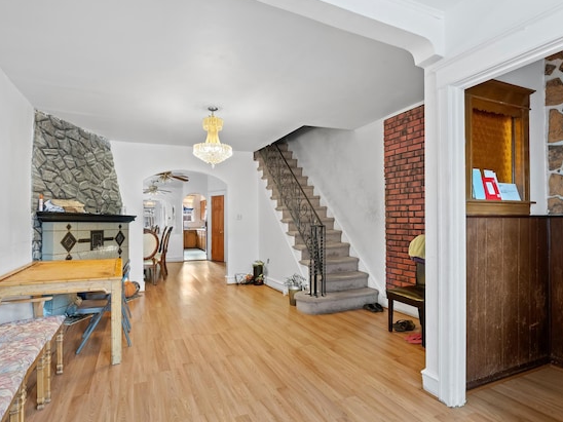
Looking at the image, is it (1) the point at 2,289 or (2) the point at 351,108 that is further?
(2) the point at 351,108

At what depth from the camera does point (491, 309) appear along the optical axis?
2.42 metres

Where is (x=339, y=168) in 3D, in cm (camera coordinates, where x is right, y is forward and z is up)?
(101, 557, 73)

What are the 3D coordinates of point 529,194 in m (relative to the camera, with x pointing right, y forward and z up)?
(2.10, 2.76, 0.13)

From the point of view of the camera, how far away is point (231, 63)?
9.22 ft

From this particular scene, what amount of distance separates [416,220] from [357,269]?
1.39 meters

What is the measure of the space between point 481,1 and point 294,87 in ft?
5.81

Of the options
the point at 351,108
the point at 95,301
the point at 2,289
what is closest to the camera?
the point at 2,289

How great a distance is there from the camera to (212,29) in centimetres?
231

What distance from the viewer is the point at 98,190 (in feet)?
15.8

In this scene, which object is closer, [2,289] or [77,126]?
[2,289]

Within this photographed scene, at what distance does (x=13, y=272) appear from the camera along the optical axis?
279 centimetres

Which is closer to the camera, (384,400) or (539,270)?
(384,400)

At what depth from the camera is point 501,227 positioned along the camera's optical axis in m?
2.51

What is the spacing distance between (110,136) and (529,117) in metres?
5.43

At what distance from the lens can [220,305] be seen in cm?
454

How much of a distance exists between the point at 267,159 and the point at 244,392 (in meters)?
4.94

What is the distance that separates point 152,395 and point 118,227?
337cm

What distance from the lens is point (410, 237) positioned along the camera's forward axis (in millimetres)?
4090

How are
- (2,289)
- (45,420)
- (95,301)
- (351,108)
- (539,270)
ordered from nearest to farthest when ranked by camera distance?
(45,420), (2,289), (539,270), (95,301), (351,108)

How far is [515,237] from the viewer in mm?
2604

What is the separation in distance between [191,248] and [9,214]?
10965mm

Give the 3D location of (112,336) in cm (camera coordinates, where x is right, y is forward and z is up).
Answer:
(-148, 258, -110)
